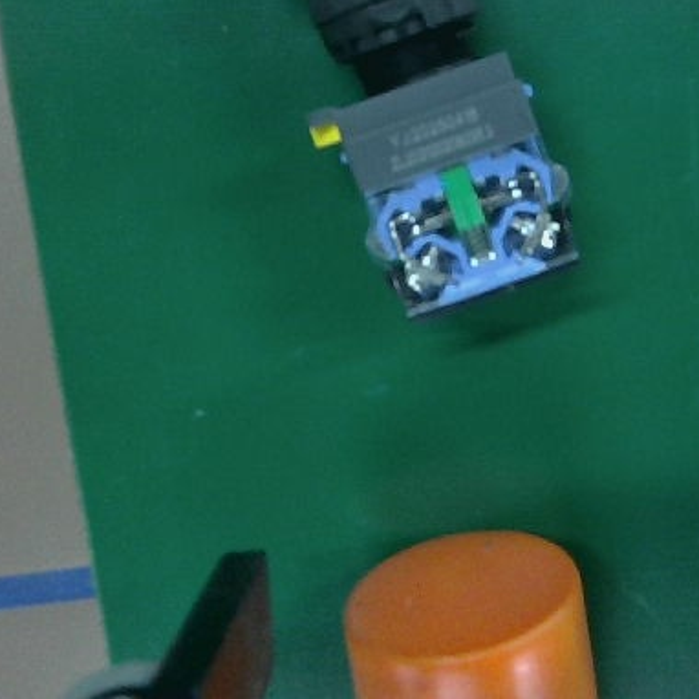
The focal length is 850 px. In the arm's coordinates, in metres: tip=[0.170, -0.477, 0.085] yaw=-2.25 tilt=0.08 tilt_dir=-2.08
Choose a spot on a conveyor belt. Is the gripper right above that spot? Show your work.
Conveyor belt: at (183, 368)
Going straight down, the gripper lands at: (522, 566)
Offset right in the picture ~ -0.064 m
Offset up in the picture ~ 0.037 m
Picture right, in the arm's axes = (cos(yaw), sin(yaw)) = (cos(-2.25), sin(-2.25)) = (-0.628, -0.778)
Picture up, in the arm's axes = (-sin(yaw), cos(yaw)) = (0.778, -0.628)
Move = offset right * picture right + offset up * picture up = -0.064 * (-0.628, -0.778) + 0.037 * (0.778, -0.628) = (0.069, 0.027) m
New position = tip + move = (0.170, -0.477) + (0.069, 0.027) = (0.239, -0.450) m
Length of the move = sqrt(0.069**2 + 0.027**2) = 0.074 m
Lined up (within 0.02 m)? 0.074 >= 0.02, so no
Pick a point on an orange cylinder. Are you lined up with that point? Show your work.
Orange cylinder: at (465, 597)
Going straight down, the gripper lands at: (522, 566)
Offset right in the picture ~ -0.011 m
Offset up in the picture ~ -0.004 m
Picture right, in the arm's axes = (cos(yaw), sin(yaw)) = (cos(-2.25), sin(-2.25)) = (-0.628, -0.778)
Picture up, in the arm's axes = (-sin(yaw), cos(yaw)) = (0.778, -0.628)
Move = offset right * picture right + offset up * picture up = -0.011 * (-0.628, -0.778) + (-0.004) * (0.778, -0.628) = (0.004, 0.011) m
New position = tip + move = (0.170, -0.477) + (0.004, 0.011) = (0.174, -0.466) m
Length of the move = sqrt(0.004**2 + 0.011**2) = 0.012 m
Lined up (within 0.02 m)? 0.012 < 0.02, so yes
